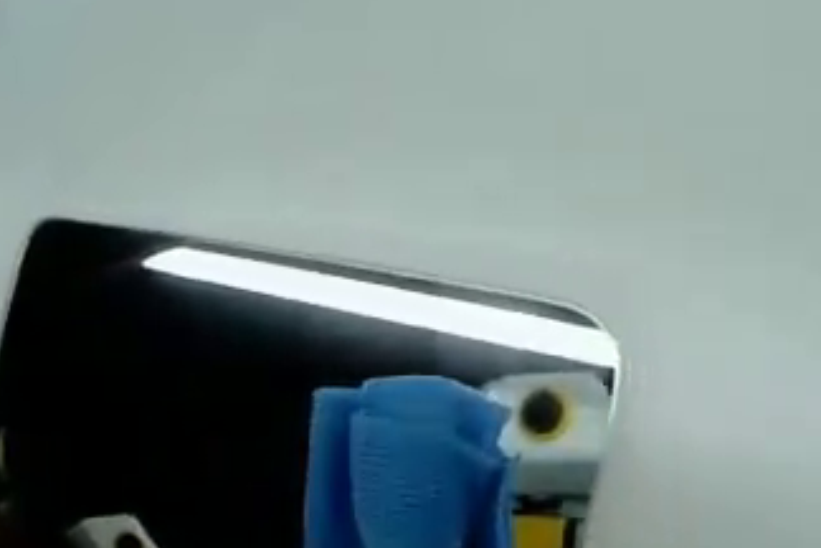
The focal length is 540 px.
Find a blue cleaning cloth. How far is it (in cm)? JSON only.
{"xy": [406, 493], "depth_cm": 10.1}
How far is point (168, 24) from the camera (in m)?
0.196
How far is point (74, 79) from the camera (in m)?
0.209
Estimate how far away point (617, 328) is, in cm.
13.0
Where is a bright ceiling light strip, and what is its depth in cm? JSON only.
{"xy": [429, 313], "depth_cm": 13.8}
